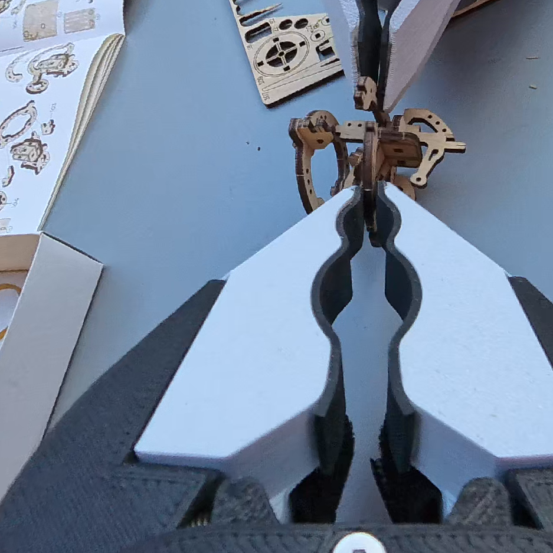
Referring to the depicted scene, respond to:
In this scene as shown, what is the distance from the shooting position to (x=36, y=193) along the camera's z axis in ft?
0.89

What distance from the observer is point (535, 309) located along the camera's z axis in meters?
0.08

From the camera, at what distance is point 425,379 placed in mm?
73

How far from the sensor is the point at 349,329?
0.17 m

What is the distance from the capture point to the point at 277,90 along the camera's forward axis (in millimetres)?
229
